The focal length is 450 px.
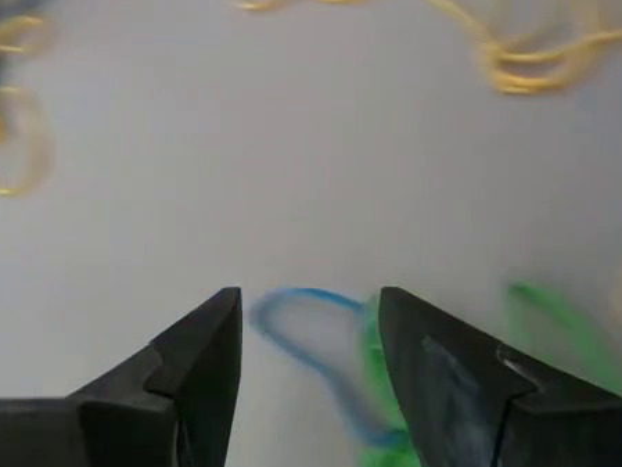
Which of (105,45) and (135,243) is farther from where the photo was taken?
(105,45)

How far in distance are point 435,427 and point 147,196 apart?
183 millimetres

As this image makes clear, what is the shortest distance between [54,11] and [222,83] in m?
0.150

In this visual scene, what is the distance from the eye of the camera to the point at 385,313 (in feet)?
0.338

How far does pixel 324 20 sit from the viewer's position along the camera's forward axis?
22.3 centimetres

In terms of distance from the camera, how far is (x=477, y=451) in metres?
0.068

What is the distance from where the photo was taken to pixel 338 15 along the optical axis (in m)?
0.221

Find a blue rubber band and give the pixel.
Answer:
(298, 323)

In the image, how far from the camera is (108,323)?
0.676ft

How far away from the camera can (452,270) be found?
17.7 cm

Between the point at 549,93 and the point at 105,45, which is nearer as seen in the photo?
the point at 549,93

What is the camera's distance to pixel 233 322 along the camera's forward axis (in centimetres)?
8.9

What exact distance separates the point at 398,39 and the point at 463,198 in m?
0.082

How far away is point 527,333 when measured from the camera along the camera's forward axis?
0.541 feet

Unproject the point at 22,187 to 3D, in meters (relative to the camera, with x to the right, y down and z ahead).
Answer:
(-0.166, -0.026, 0.243)

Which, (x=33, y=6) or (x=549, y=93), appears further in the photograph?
(x=33, y=6)

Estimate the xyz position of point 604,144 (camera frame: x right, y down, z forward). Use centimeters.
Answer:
(10.9, -3.3, 17.6)

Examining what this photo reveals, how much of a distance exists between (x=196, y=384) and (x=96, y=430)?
2.9 centimetres
